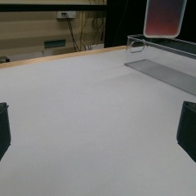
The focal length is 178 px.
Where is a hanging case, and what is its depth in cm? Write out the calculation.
Pixel: (165, 18)
Opposite edges: (145, 16), (182, 20)
Size in pixels = √((182 − 145)² + (20 − 16)²) = 37 px
True size ≈ 7.4 cm
Distance = focal length × true size ÷ size in pixels = 178 × 7.4 ÷ 37 = 35.6 cm
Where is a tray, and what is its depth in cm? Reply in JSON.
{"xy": [188, 77], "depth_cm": 37.3}
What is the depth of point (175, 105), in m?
0.302
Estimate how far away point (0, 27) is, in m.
1.273
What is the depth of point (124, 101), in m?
0.308
